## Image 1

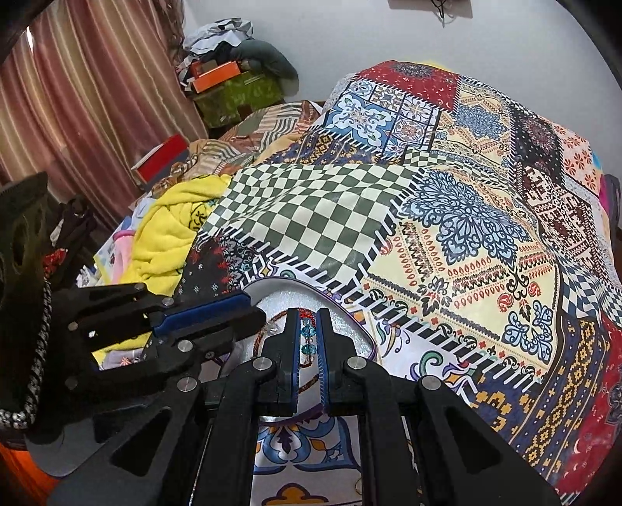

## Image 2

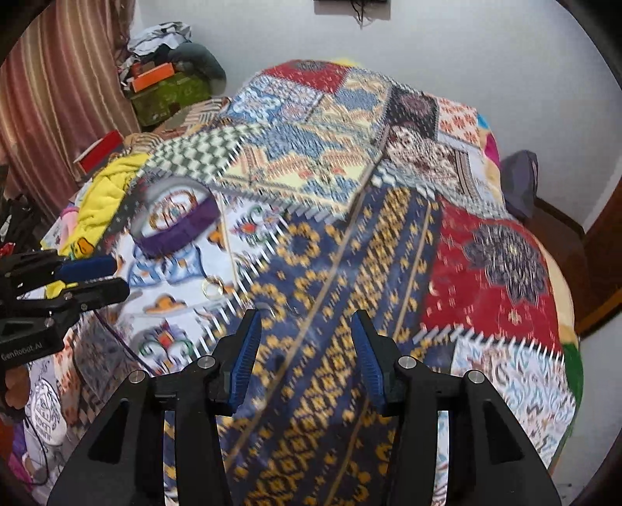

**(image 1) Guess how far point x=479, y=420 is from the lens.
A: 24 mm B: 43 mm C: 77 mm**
B

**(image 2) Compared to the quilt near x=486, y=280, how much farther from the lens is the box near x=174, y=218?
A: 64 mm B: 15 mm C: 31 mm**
A

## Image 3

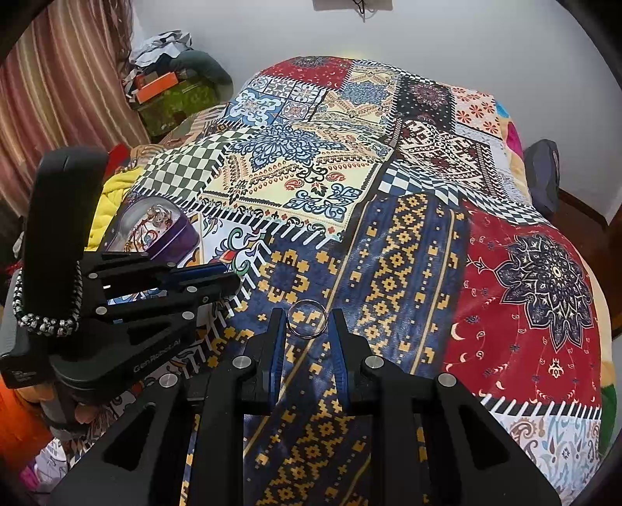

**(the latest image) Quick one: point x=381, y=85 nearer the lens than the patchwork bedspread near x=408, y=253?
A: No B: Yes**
A

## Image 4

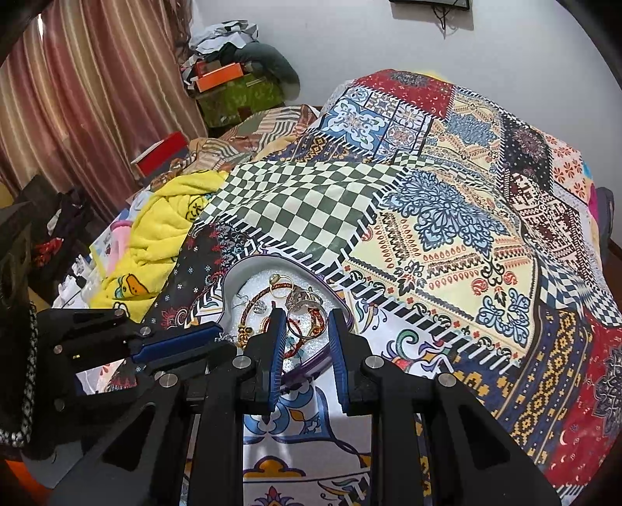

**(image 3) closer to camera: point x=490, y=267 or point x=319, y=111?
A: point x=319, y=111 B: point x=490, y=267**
B

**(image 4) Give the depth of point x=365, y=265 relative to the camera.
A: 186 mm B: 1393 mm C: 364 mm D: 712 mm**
A

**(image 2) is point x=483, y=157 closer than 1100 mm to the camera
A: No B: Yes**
B

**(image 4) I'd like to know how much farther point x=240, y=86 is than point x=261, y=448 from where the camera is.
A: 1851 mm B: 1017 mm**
B

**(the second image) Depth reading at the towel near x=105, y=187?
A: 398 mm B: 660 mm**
A

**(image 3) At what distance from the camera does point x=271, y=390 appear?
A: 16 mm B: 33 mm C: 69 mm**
C

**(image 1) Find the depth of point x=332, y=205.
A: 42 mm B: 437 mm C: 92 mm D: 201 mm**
D

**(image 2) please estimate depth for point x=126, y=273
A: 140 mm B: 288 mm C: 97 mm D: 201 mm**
D

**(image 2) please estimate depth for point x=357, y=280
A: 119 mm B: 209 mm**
B

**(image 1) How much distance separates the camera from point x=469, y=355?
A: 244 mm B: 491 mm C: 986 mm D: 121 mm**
D

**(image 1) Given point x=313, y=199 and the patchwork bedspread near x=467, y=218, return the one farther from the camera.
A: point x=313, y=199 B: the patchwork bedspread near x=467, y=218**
A

